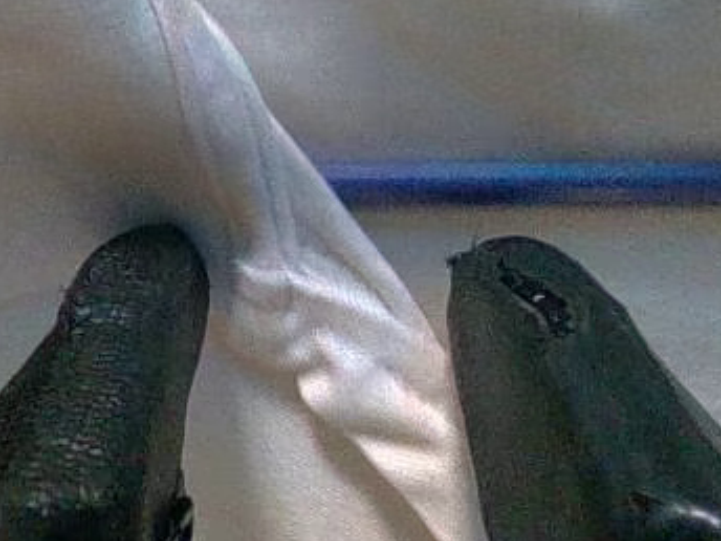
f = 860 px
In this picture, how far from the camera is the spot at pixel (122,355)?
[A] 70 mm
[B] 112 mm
[A] 70 mm
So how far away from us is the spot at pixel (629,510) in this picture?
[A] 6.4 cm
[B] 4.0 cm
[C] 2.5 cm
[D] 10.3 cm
[A] 6.4 cm
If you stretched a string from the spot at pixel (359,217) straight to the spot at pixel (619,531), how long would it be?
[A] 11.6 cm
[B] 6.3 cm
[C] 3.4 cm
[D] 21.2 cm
[B] 6.3 cm
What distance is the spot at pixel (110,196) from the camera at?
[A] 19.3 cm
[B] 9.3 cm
[B] 9.3 cm
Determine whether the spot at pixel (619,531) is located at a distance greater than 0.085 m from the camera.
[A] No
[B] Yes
[A] No
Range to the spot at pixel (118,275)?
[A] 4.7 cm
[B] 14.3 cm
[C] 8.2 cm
[C] 8.2 cm
